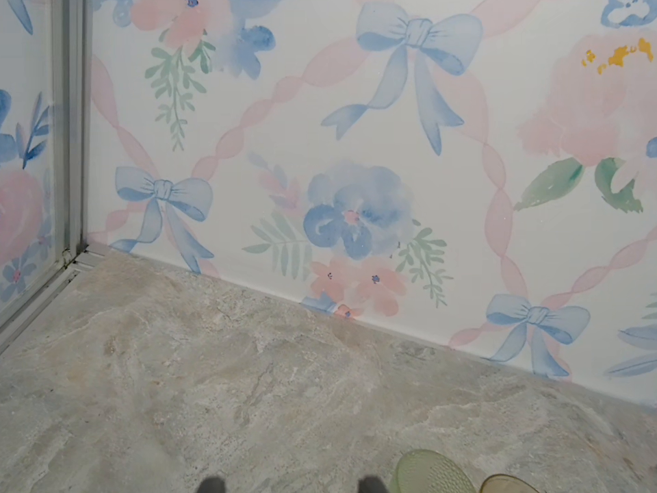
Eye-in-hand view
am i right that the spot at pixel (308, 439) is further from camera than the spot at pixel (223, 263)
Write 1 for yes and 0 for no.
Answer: 0
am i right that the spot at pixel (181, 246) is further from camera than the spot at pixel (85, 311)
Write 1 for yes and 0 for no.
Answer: 1
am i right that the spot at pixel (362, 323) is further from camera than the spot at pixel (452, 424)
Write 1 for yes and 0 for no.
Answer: 1
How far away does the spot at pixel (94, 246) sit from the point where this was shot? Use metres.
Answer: I'd say 0.682 meters.
